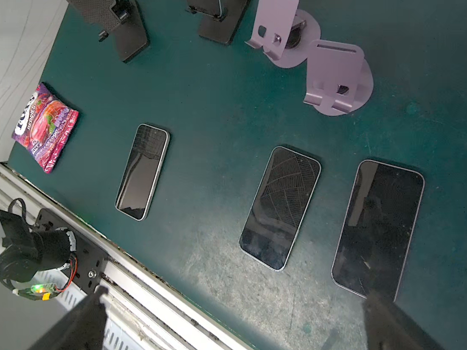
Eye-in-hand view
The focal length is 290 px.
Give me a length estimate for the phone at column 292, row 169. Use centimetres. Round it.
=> 15 cm
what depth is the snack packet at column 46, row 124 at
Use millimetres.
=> 584 mm
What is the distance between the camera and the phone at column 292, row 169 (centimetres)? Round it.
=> 39 cm
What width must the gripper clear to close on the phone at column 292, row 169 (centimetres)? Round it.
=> 7 cm
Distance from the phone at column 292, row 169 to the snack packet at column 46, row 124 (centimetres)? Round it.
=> 51 cm
